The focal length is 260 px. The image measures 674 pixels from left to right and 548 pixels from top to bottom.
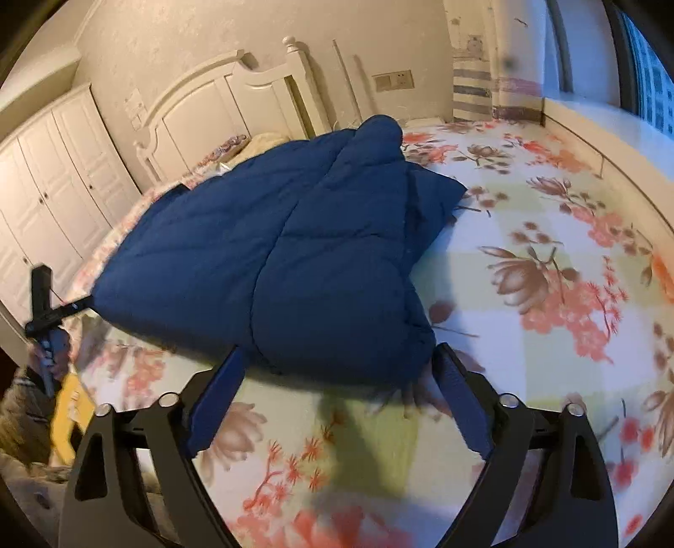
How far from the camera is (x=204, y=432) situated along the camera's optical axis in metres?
0.068

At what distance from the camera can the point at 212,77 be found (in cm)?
94.1

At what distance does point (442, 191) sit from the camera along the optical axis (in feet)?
0.682

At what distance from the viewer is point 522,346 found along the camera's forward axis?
0.386 feet

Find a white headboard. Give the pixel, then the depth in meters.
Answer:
(219, 97), 1.038 meters

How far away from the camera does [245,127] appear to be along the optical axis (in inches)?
45.95

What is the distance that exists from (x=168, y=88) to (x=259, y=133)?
2.449 feet

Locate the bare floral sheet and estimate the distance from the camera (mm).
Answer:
(548,261), 145 mm

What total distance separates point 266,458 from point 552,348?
0.583 ft

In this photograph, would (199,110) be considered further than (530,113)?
Yes

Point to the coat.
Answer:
[303,261]

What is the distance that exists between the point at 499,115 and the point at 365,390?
52.5cm

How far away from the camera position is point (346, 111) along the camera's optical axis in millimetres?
1041

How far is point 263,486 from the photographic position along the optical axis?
0.343 feet

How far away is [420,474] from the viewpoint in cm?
9.4

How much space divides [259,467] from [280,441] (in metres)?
0.021

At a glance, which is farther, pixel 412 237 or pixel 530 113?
pixel 530 113

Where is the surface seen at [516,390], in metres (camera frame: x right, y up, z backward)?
(0.094, -0.060, -0.103)

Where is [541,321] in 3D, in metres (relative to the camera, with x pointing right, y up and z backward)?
(0.125, -0.027, -0.122)

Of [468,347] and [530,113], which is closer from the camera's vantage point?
[468,347]
